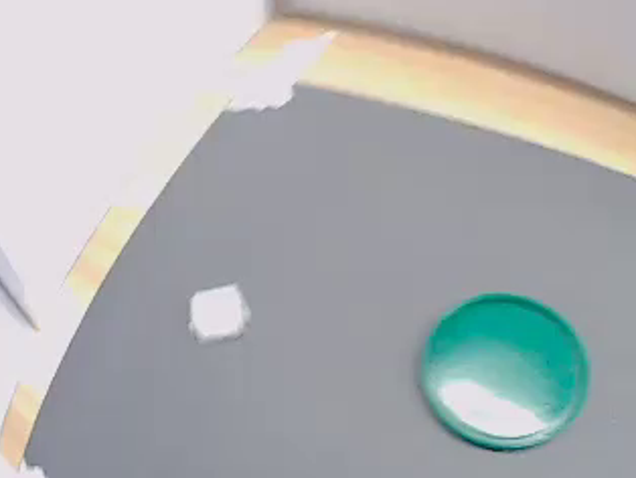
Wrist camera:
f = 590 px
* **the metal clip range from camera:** not in frame
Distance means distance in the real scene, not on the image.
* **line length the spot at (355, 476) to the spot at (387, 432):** 2.8 centimeters
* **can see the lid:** yes
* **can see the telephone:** no
